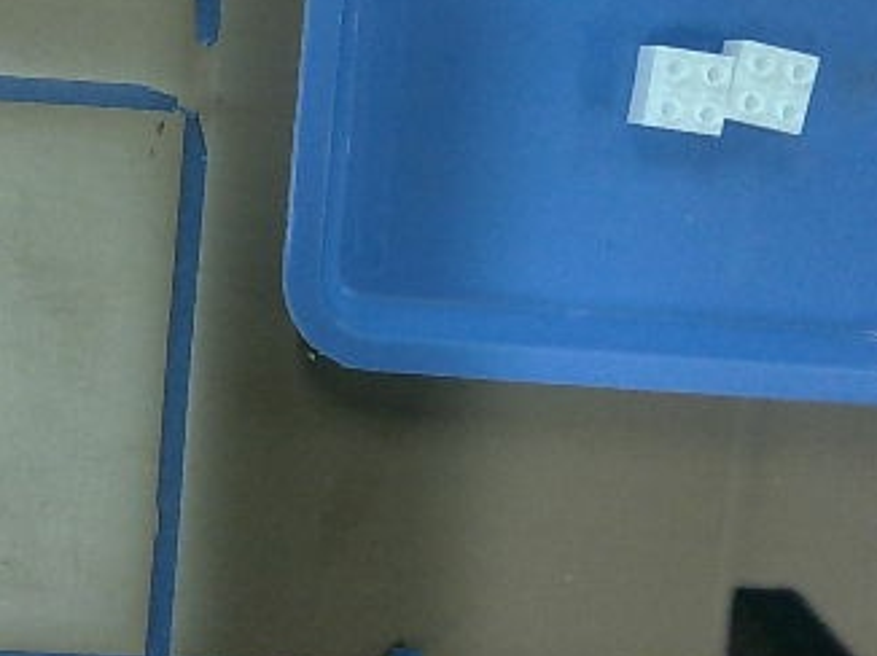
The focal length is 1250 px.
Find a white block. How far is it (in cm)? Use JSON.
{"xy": [676, 84], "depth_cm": 49.5}
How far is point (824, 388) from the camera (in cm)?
49.6
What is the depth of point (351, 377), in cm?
51.9
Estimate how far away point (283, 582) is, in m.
0.526
